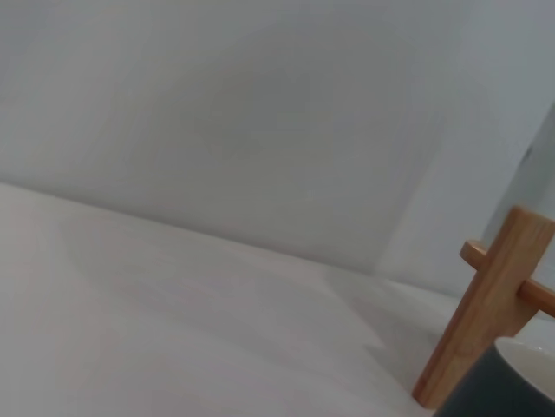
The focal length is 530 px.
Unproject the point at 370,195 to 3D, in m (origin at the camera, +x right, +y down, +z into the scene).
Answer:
(0.105, -0.016, 0.562)

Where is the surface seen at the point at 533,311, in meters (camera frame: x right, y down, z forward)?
(0.169, 0.065, 0.344)

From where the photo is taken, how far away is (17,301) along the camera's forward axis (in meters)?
0.263

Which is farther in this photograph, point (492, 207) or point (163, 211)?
point (492, 207)

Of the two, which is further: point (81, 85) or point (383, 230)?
point (383, 230)

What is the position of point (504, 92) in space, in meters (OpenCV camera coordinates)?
(0.252, -0.128, 0.579)

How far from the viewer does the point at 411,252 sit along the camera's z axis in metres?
0.621

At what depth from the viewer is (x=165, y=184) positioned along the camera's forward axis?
461mm

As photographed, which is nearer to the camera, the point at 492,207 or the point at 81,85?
the point at 81,85

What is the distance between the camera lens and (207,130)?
0.458 m

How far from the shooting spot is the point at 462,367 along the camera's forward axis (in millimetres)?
337

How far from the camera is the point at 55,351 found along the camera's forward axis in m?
0.240

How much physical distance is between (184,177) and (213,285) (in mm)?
122

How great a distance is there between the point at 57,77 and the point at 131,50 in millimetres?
58

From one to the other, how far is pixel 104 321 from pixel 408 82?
378 mm

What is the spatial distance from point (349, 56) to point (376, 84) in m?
0.044

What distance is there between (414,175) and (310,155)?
0.135m

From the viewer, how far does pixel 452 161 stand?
23.23 inches

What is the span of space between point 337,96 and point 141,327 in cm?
29.9

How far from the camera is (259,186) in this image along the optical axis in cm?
50.1

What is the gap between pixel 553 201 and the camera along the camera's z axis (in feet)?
1.156
